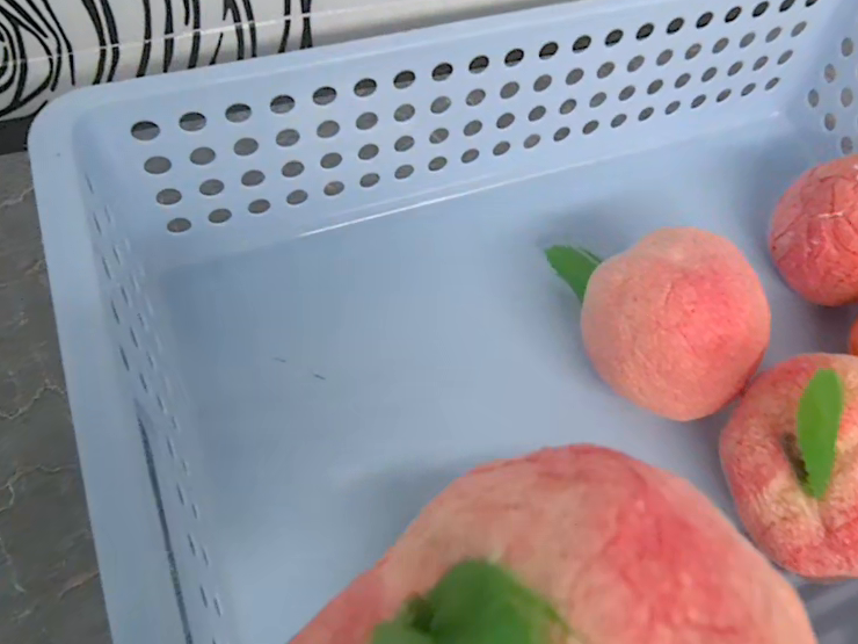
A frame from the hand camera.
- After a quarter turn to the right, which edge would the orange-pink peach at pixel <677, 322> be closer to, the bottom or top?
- Bottom.
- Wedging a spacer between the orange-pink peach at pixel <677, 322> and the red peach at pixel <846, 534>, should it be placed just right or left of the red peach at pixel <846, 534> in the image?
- Left.
